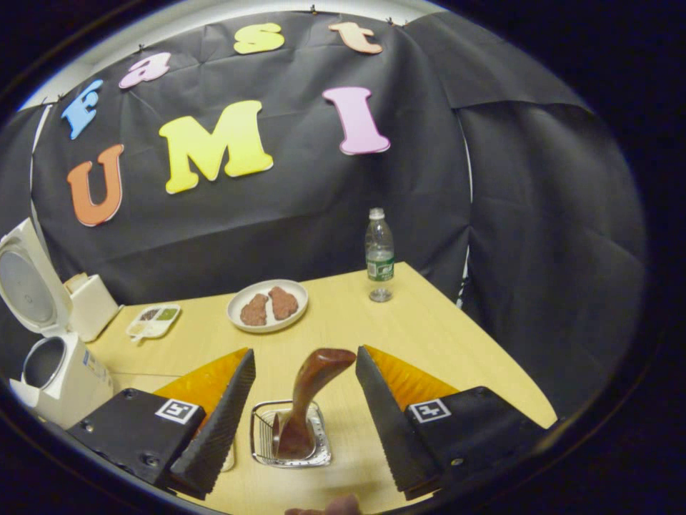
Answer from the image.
farther one between the surface at column 141, row 351 and the surface at column 458, row 286 ... the surface at column 458, row 286
distance camera to the plate at column 268, row 305 ... 50.8 centimeters
sensor-to-surface at column 218, row 231 distance ... 61.4 centimeters
the surface at column 316, row 123 depth ... 60.2 centimeters
camera depth of the surface at column 331, row 183 ... 66.2 centimeters
the surface at column 242, row 150 z distance from camera ... 57.9 centimeters
